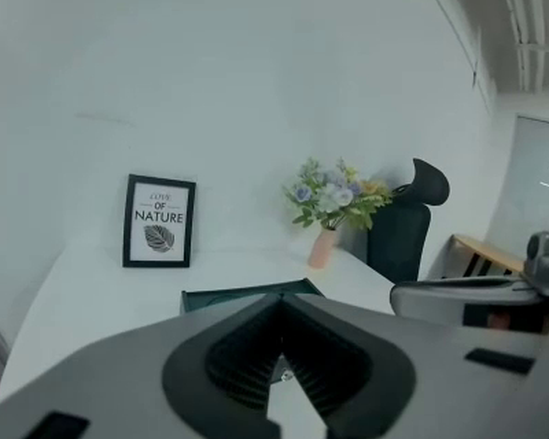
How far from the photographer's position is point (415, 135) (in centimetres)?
83.3

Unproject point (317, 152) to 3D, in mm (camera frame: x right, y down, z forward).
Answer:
(133, -203, 603)

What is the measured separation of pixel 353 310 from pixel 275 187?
0.515 meters

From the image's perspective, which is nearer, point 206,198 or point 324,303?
point 324,303

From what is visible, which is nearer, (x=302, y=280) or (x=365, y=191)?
(x=302, y=280)

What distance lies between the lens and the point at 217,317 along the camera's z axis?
8.7 centimetres

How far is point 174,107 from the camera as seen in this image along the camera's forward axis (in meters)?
0.383

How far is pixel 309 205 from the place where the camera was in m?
0.524

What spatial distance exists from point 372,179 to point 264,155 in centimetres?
49.5

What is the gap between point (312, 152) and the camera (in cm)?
59.5

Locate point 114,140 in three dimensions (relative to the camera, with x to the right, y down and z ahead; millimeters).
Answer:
(-339, -158, 351)

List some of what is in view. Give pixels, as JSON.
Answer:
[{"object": "box", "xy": [242, 292]}]

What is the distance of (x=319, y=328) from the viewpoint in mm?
82

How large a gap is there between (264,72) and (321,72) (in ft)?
0.611

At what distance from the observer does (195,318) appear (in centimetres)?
8.5

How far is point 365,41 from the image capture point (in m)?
0.515

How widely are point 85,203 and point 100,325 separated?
0.271m

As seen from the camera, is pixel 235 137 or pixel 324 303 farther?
pixel 235 137
